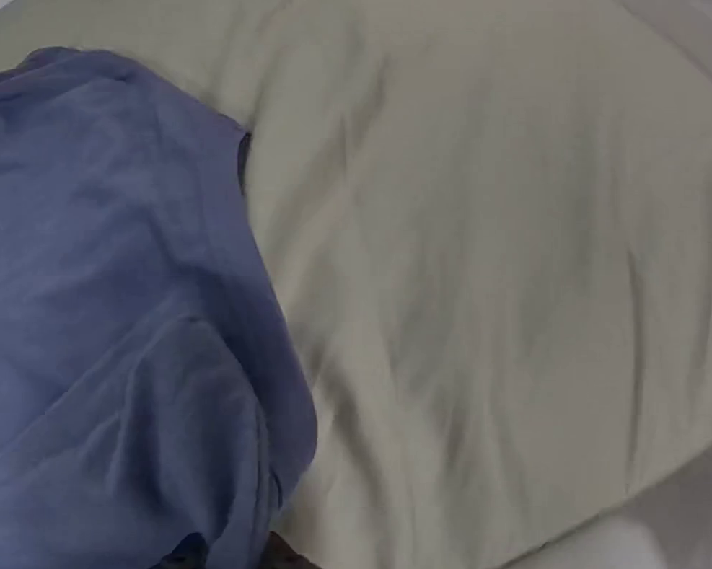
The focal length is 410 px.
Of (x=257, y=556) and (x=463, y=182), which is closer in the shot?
(x=257, y=556)

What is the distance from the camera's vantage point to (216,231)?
0.570ft

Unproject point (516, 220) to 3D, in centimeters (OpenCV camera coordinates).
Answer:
(7.6, -3.2, 18.9)

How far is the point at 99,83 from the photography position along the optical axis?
0.732ft

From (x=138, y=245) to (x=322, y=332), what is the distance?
3.75 inches

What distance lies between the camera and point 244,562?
2.88 inches

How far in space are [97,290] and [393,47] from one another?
239mm

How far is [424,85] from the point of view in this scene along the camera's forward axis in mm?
234

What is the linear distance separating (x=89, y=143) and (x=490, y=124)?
22.8 centimetres

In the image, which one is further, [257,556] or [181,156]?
[181,156]

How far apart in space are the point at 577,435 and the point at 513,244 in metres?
0.084

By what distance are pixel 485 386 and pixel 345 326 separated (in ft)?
0.197

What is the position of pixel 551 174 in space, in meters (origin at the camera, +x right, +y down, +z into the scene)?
(0.105, -0.060, 0.203)

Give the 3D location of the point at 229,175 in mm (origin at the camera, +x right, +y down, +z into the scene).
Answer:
(-58, -54, 188)

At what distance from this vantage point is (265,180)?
198 millimetres

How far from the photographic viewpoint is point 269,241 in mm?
181

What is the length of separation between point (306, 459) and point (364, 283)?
7.4cm

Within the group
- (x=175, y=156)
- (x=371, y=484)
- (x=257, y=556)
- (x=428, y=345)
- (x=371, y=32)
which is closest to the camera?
(x=257, y=556)

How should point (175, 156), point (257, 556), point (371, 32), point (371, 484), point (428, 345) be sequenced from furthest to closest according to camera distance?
point (371, 32), point (175, 156), point (428, 345), point (371, 484), point (257, 556)

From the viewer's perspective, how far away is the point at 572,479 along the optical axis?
0.139 meters

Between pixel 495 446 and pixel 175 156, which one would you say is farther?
pixel 175 156

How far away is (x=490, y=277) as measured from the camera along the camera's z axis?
0.175 m

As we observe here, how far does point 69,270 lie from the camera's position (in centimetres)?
16.8
